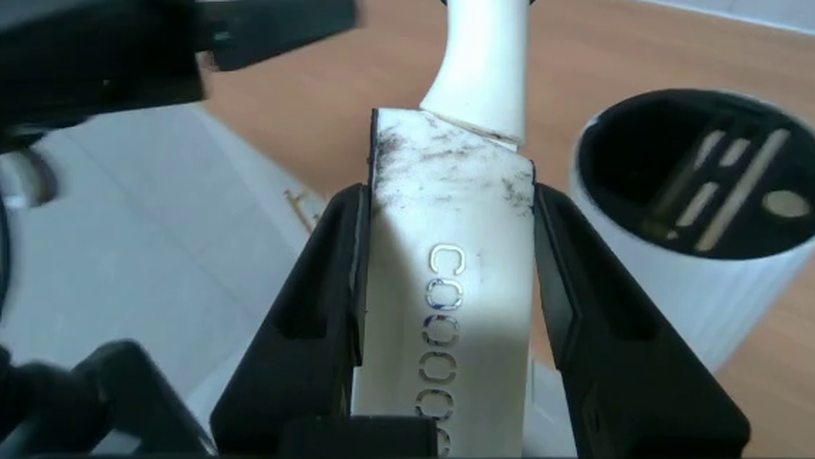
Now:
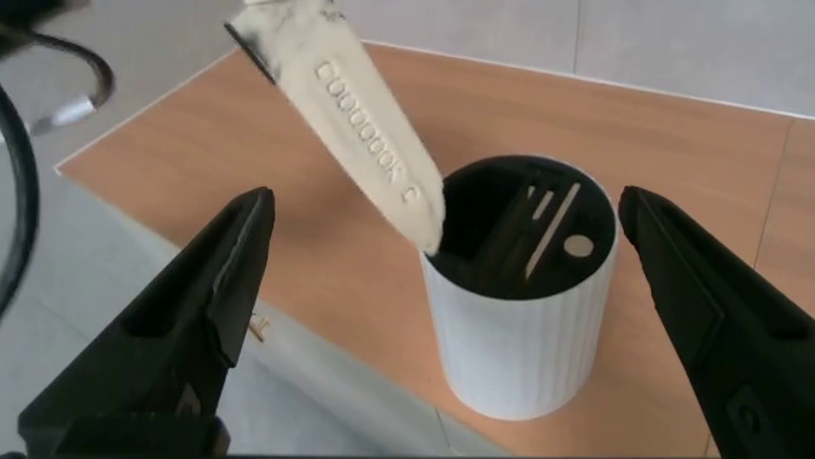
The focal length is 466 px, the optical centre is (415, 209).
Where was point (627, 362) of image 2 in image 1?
[794, 349]
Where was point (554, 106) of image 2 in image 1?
[708, 49]
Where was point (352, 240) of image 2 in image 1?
hidden
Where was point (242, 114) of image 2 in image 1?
[349, 39]
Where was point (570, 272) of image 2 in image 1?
[773, 233]
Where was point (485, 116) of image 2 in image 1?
[621, 55]
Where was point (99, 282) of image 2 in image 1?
[200, 197]
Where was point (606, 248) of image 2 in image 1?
out of view
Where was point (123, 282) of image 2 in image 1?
[221, 199]
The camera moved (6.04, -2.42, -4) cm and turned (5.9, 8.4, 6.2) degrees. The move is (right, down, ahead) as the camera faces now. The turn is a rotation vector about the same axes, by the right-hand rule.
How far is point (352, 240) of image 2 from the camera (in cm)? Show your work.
In image 1: hidden, so can't triangulate
Depth ≈ 62.8 cm
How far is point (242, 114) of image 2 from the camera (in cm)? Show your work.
In image 1: (349, 39)
Lens distortion: small
Corrected for the turn = (349, 39) rotated by (-5.9, -8.4, -6.2) degrees = (265, 98)
Disparity in x = 265 - 242 = 23 px
Pixels from centre = 265 - 415 = -150 px
Depth = (focal length × move right - pixels from centre × move ahead) / disparity = (466 × 6.04 - (-150) × (-4)) / 23 = (2814.64 - 600) / 23 = 2214.64 / 23 = 96.3 cm
